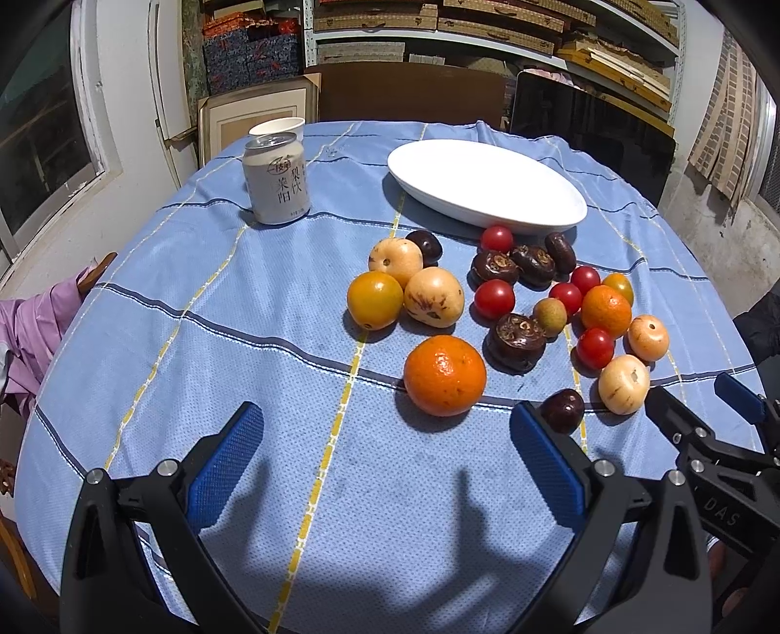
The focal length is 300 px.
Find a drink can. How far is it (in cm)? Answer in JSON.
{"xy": [277, 178], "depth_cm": 24.8}
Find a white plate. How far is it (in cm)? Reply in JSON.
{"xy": [488, 183], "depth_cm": 36.0}
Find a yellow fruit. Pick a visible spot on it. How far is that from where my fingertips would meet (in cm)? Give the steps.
Where the fingertips would meet: at (384, 399), depth ≈ 13.1 cm
Yellow fruit: at (374, 300), depth ≈ 18.6 cm
Forward = object depth − fingertip depth = 18.6 − 13.1 = 5.5 cm
Right of the fingertips ≈ -0.7 cm
Down from the fingertips ≈ -4.8 cm
Total distance = √(forward² + right² + down²) = √(5.5² + (-0.7)² + (-4.8)²) = 7.3 cm
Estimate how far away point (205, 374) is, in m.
0.178
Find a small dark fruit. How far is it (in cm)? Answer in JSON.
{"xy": [562, 411], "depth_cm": 14.1}
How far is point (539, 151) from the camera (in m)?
0.498
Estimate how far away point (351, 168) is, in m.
0.384
